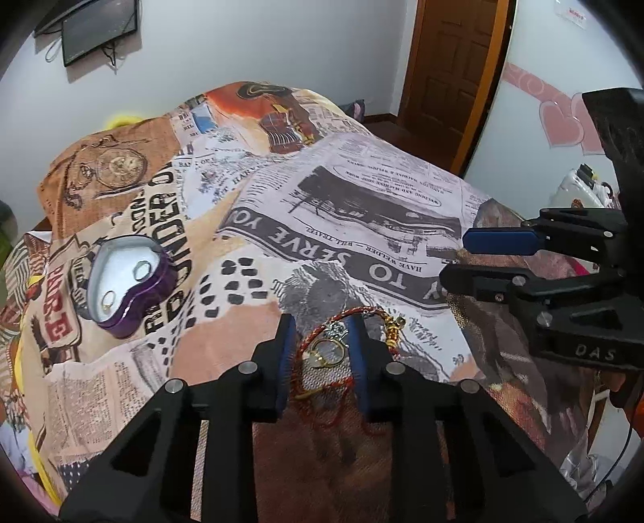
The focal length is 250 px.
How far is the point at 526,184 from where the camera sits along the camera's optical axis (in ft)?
2.550

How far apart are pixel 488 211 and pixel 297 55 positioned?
4.901 ft

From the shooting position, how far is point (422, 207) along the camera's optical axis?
0.244 metres

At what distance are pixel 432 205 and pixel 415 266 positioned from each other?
0.109 metres

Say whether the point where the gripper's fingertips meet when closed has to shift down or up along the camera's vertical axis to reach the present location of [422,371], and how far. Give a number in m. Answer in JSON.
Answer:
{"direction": "down", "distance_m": 0.023}

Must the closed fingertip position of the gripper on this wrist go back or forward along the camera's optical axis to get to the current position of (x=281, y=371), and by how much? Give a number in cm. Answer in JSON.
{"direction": "back", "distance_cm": 5.1}

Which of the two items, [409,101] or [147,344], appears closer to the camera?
[147,344]

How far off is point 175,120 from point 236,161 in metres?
0.436

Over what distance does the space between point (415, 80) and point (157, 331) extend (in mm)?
2182

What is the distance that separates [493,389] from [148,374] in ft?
0.763

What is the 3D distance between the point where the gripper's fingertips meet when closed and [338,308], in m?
0.020

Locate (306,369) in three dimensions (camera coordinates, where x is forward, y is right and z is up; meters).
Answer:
(0.122, -0.009, -0.059)

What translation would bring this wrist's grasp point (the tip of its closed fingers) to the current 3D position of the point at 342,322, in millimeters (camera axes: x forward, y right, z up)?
(10, 12, -2)

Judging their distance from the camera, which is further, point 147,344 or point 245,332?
point 147,344

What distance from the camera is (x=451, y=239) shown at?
0.624 ft

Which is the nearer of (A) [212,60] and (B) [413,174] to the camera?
(B) [413,174]

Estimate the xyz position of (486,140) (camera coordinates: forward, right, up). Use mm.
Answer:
(871, 763, 554)

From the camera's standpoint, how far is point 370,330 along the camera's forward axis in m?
0.136

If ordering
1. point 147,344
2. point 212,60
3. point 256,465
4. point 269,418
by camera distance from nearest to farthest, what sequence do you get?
point 269,418 → point 256,465 → point 147,344 → point 212,60

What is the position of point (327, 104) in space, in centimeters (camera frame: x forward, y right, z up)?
(54.4, 1.1, 39.6)

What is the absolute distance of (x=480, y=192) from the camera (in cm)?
26.9

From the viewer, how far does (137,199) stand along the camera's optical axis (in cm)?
25.3

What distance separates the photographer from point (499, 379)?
9.3 centimetres

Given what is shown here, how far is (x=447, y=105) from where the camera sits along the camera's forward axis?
139.9 centimetres

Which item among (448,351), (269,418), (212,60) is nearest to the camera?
(269,418)

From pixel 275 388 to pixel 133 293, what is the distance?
17.5 centimetres

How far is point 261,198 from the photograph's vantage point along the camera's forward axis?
21.7 centimetres
